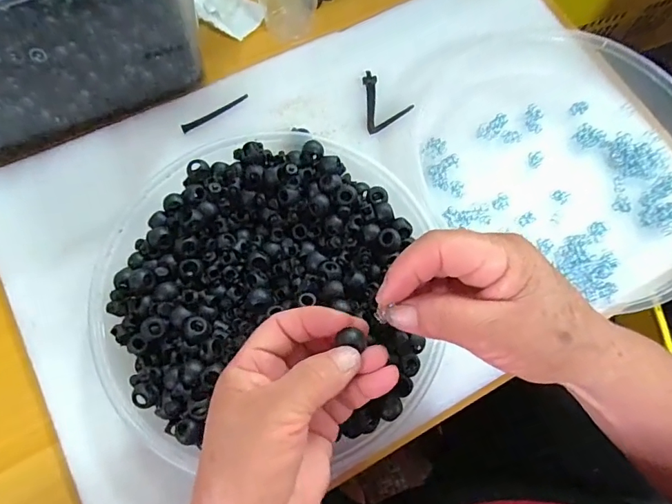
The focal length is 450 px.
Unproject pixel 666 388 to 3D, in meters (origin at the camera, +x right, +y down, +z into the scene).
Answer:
(0.162, 0.067, 0.220)

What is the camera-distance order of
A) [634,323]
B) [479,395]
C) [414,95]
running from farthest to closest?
1. [634,323]
2. [414,95]
3. [479,395]

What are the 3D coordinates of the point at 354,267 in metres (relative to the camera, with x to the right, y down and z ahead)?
(0.013, 0.011, 0.308)

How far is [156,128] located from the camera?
38.1 centimetres

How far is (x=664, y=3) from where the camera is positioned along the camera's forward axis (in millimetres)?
1313

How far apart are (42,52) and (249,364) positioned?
1.040 feet

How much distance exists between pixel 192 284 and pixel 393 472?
62.6 centimetres

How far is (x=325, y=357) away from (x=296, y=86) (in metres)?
0.270

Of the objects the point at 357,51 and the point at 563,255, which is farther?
the point at 357,51

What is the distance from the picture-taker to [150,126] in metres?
0.384

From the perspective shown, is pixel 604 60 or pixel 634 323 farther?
pixel 634 323

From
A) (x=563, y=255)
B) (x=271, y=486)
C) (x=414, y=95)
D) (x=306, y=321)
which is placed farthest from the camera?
(x=414, y=95)

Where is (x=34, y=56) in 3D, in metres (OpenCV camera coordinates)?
(-0.238, -0.155, 0.355)

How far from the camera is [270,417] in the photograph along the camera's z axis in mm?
193

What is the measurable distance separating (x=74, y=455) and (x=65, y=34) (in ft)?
1.060

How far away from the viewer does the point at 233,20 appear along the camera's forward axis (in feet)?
1.447

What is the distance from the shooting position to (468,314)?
0.207m

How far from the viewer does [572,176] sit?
373 mm

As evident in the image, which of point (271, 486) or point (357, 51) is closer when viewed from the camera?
point (271, 486)

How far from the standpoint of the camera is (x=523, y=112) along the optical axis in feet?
1.286

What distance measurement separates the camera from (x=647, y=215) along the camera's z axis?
36.5 cm

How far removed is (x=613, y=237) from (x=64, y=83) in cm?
45.6

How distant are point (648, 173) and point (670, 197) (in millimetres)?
26
